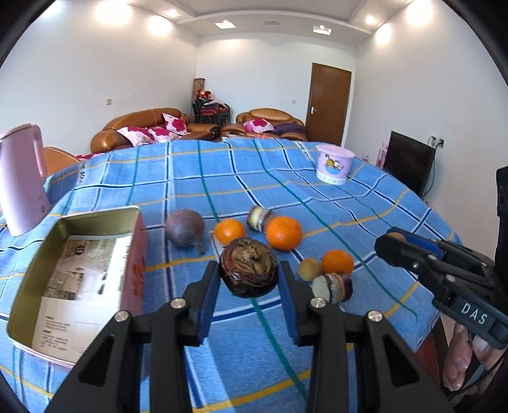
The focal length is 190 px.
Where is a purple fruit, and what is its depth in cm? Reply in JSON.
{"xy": [184, 224], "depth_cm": 21.2}
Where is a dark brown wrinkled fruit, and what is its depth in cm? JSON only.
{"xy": [247, 263], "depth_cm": 11.1}
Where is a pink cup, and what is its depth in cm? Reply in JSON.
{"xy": [334, 159], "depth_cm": 42.0}
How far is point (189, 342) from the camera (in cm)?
6.5
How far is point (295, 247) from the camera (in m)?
0.239
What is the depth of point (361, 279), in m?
0.201
